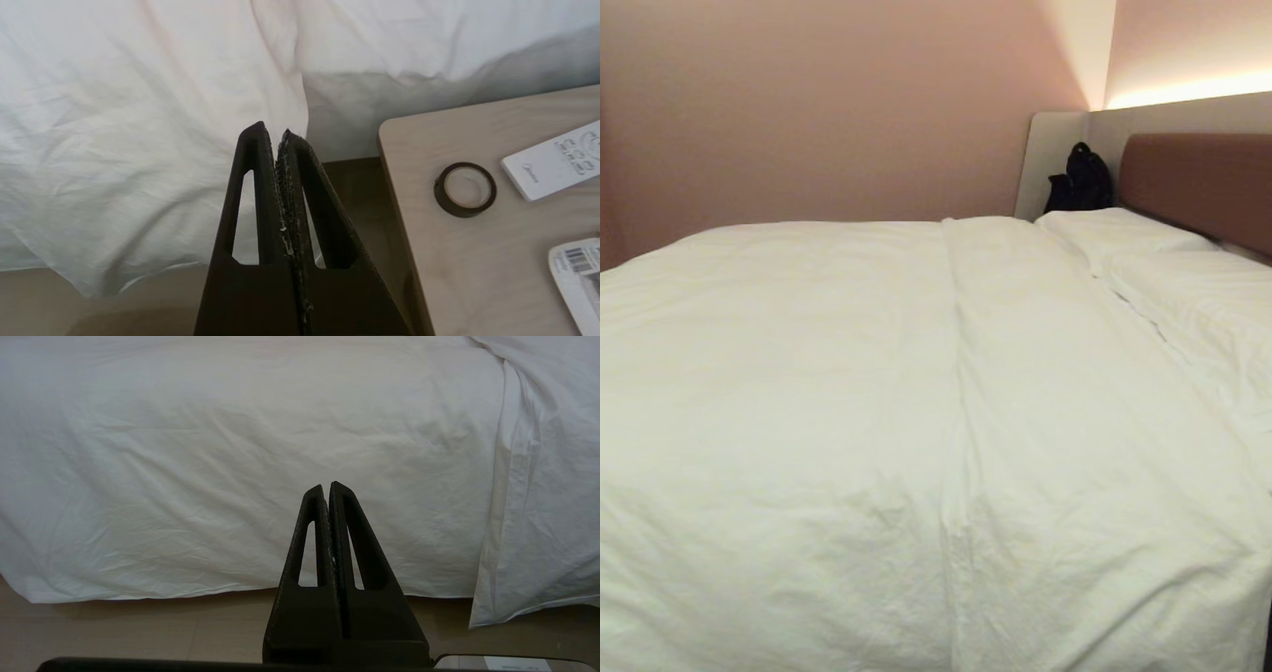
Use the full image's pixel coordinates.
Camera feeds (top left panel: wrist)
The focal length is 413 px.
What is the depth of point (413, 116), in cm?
46.7
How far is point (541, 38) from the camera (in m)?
0.43
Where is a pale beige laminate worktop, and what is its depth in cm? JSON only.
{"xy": [478, 286], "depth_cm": 39.1}
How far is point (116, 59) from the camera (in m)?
0.40
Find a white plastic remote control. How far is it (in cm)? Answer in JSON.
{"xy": [580, 151], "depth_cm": 41.5}
